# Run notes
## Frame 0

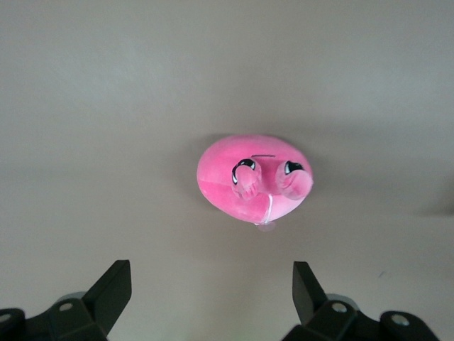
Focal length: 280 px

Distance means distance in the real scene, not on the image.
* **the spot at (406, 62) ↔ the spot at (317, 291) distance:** 54 cm
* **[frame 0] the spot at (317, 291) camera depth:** 12 cm
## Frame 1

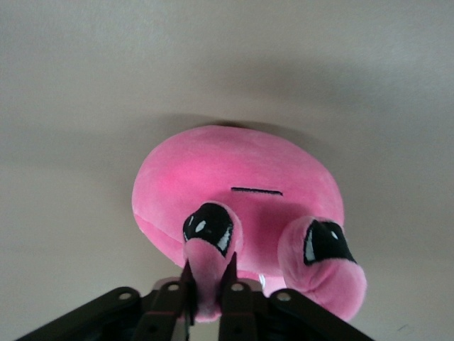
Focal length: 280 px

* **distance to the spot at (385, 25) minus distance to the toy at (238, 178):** 6 cm
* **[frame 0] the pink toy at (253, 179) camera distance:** 35 cm
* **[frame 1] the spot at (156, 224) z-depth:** 20 cm
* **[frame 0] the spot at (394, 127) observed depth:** 53 cm
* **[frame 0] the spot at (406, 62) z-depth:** 50 cm
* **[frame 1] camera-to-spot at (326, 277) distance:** 15 cm
